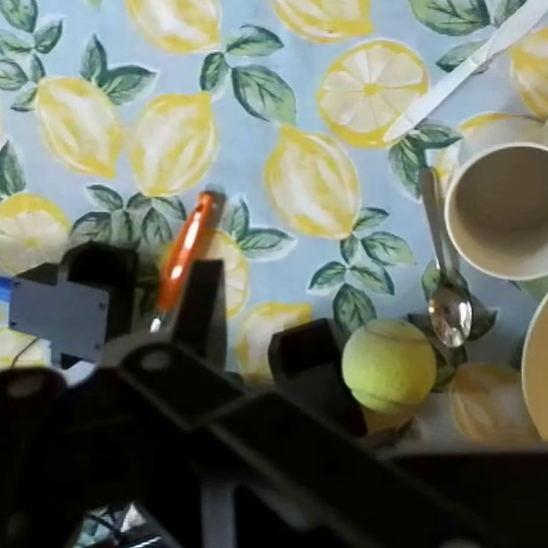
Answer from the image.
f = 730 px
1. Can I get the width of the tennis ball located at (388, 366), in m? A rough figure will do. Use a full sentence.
From the image, the width of the tennis ball located at (388, 366) is estimated at 0.06 m.
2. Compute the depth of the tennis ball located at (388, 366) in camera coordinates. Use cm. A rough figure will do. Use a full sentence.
The depth of the tennis ball located at (388, 366) is 50 cm.
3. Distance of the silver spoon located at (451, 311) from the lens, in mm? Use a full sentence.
The silver spoon located at (451, 311) appears at a camera distance of 523 mm.
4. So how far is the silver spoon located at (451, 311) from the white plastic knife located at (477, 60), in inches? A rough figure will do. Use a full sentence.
Between the silver spoon located at (451, 311) and the white plastic knife located at (477, 60), the distance is 7 in.
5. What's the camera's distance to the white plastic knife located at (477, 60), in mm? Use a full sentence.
The estimated depth of the white plastic knife located at (477, 60) from the camera is 492 mm.
